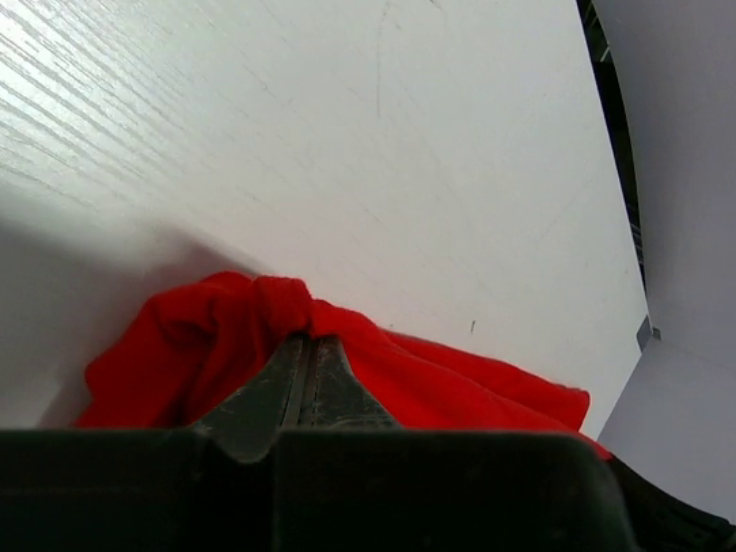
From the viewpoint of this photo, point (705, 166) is 44 centimeters away.
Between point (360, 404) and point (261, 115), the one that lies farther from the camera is point (261, 115).
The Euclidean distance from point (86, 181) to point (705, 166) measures 46 centimeters.
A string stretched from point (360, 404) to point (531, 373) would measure 39 centimeters.
